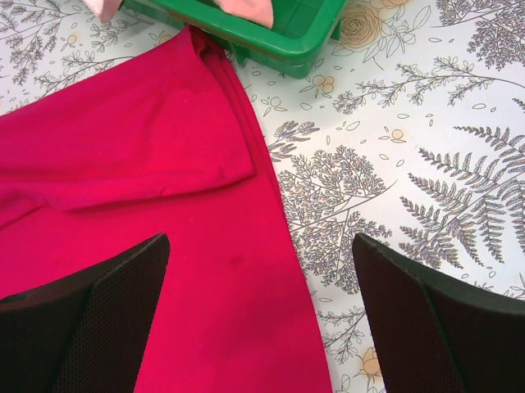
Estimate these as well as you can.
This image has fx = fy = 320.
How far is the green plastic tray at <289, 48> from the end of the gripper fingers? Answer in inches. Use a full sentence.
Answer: Right now, the green plastic tray at <289, 48> is 5 in from the gripper tips.
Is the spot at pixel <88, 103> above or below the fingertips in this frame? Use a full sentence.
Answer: The spot at pixel <88, 103> appears above the fingertips in the frame.
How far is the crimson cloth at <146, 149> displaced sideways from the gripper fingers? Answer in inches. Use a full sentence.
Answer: With respect to the gripper tips, the lateral displacement of the crimson cloth at <146, 149> is 4 in to the left.
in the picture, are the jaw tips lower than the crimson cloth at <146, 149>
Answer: Yes.
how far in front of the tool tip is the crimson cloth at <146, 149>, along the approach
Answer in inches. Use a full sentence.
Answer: The forward distance from the fingertips along the gripper's pointing direction to the crimson cloth at <146, 149> is 5 in.
